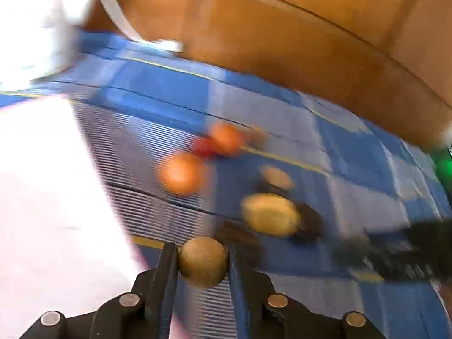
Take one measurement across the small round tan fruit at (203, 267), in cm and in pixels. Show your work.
Physical size ~ 2.3 cm
Opposite edges: (203, 236), (203, 288)
Apparent size = 288 - 236 = 52 px
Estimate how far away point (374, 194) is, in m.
0.34
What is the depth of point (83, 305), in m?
0.16
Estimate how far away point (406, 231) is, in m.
0.22
